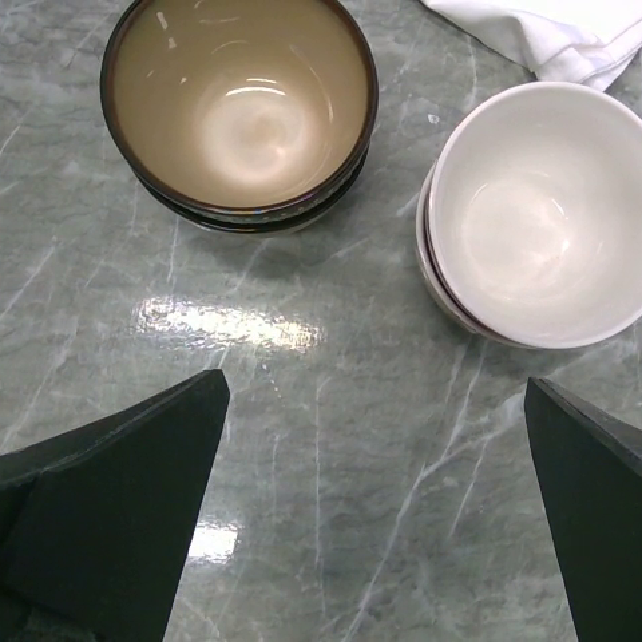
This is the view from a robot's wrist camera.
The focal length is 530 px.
Robot, how far forward along the approach axis is the small white bowl at <555, 217> from your fingertips? Round it.
14 cm

Distance of the tan dark-rimmed bowl at <238, 100> from the lens? Round it.
26 cm

In this wrist-cam shot, is the small white bowl at <555, 217> on the left or the right side of the fingers?
Right

How far should the hand move laterally to line up with the tan dark-rimmed bowl at <238, 100>? Round it.
Left by 7 cm

